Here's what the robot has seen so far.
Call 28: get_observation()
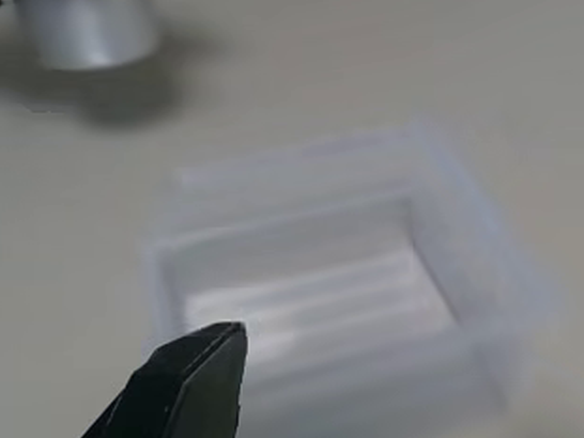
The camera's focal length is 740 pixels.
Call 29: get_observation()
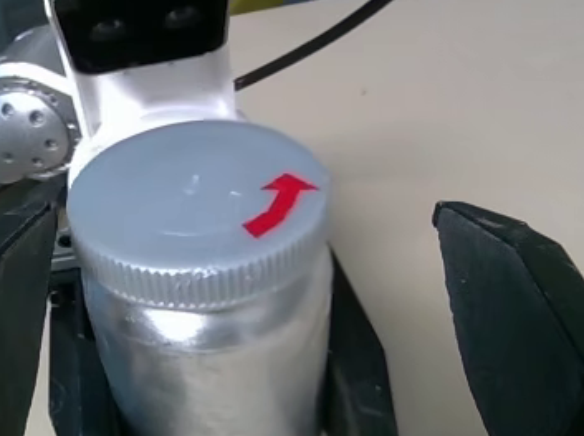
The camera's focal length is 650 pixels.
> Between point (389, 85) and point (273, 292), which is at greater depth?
point (389, 85)
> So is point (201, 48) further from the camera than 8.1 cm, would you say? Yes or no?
yes
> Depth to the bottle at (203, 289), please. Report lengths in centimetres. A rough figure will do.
11 cm
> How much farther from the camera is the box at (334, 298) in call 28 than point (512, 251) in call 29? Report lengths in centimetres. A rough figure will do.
15 cm
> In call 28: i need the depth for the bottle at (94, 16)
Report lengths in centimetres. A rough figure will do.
35 cm
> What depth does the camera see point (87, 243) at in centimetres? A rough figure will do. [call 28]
31 cm
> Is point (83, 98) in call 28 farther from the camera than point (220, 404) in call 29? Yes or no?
yes
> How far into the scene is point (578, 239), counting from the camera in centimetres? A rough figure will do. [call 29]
37 cm
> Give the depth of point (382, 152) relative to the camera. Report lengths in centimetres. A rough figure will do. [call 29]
46 cm
